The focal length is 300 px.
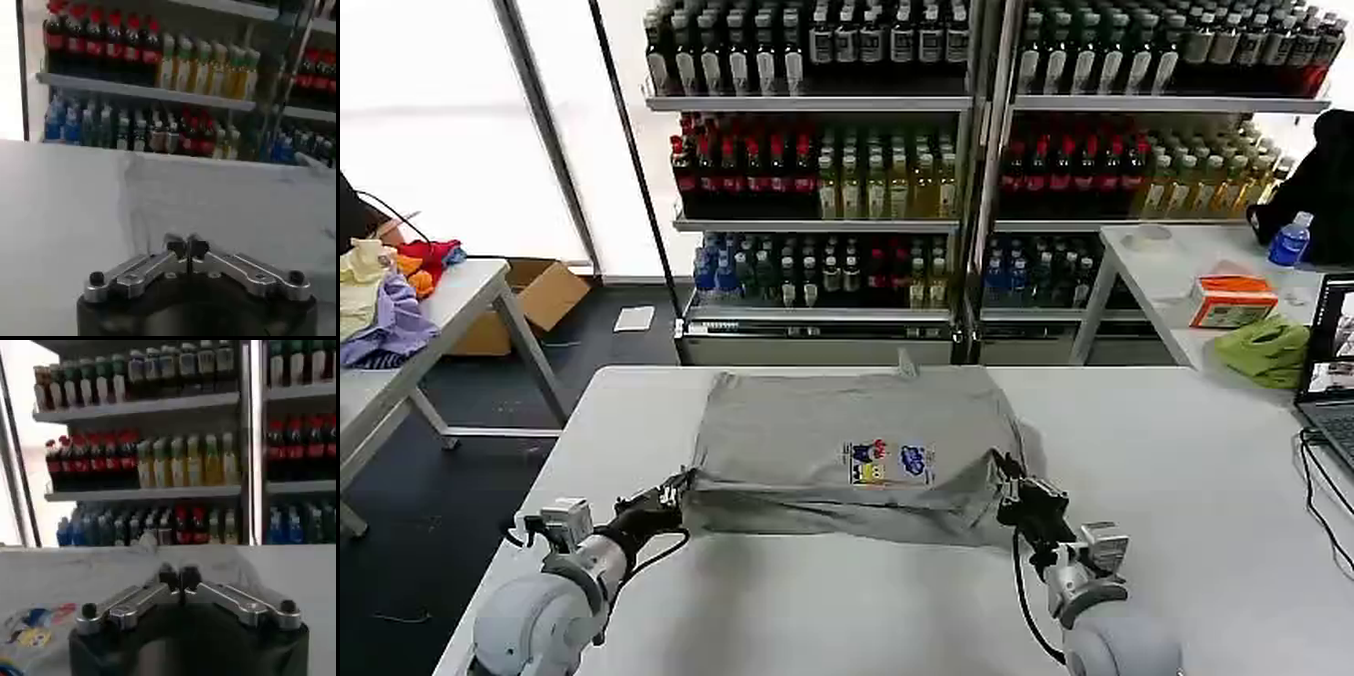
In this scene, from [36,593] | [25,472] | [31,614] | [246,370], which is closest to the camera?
[31,614]

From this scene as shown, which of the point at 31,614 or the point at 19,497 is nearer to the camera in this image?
the point at 31,614

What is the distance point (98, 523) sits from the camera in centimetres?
138.8

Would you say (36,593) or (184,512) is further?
(184,512)

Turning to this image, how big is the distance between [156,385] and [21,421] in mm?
1190

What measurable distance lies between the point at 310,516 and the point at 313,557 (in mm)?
815

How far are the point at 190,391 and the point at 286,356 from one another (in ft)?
1.25

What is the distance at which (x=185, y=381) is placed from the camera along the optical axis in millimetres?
1227

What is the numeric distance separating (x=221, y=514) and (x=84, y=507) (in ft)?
2.49

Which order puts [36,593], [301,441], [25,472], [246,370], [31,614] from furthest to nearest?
1. [25,472]
2. [301,441]
3. [246,370]
4. [36,593]
5. [31,614]

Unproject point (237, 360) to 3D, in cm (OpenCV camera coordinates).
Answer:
(26.1, -55.0, 113.1)

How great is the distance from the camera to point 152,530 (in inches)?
52.81

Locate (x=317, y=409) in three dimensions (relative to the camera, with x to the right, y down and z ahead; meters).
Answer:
(0.683, -0.452, 1.375)

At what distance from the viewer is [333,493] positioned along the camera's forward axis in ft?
4.39

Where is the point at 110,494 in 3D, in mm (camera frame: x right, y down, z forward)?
(-252, -57, 1324)

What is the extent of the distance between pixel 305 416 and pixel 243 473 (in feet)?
1.31

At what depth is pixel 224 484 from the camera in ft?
4.09

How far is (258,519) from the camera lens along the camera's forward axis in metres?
1.13

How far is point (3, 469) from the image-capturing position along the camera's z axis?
215.0 centimetres

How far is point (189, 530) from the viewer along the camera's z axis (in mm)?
1314

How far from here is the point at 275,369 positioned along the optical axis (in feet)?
3.66

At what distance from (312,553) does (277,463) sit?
783 mm

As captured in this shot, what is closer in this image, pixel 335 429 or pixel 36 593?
pixel 36 593
